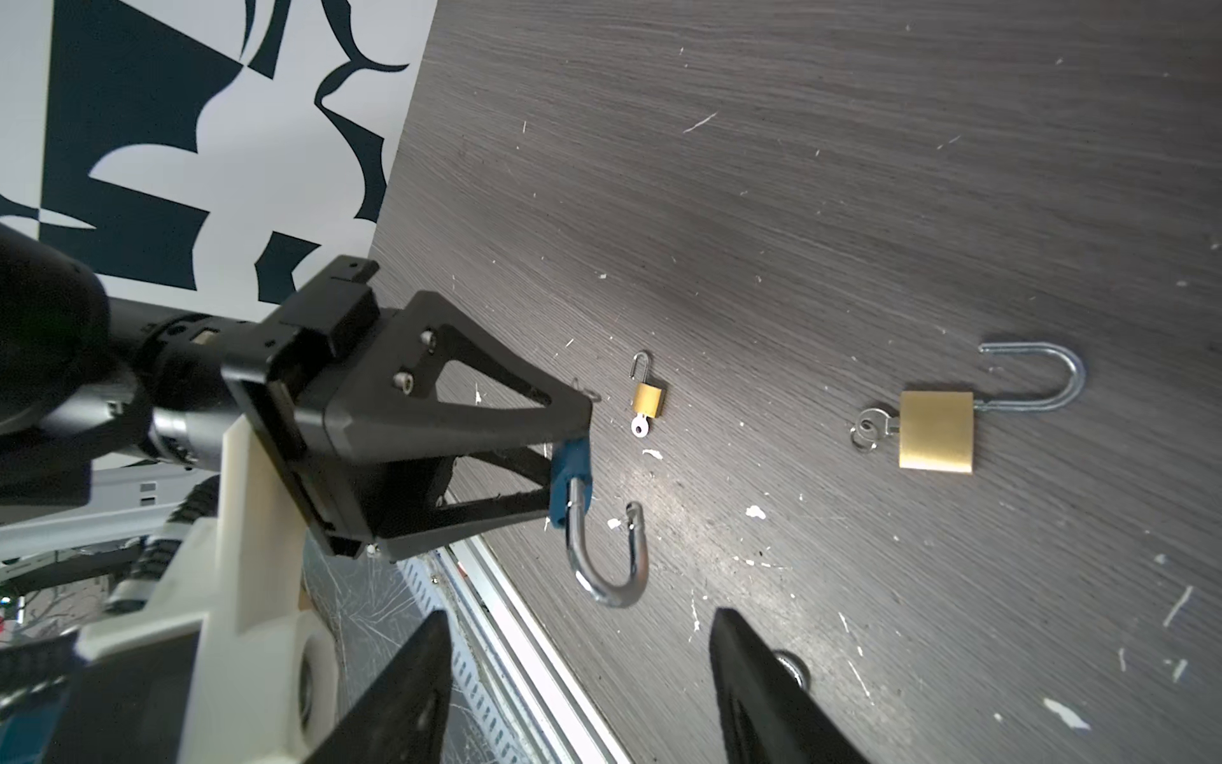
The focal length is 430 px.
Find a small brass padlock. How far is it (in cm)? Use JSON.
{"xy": [646, 402], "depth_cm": 29.7}
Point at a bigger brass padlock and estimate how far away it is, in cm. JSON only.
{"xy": [935, 415], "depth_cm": 19.9}
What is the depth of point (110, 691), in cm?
8.9
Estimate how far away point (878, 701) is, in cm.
21.5
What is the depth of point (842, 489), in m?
0.229
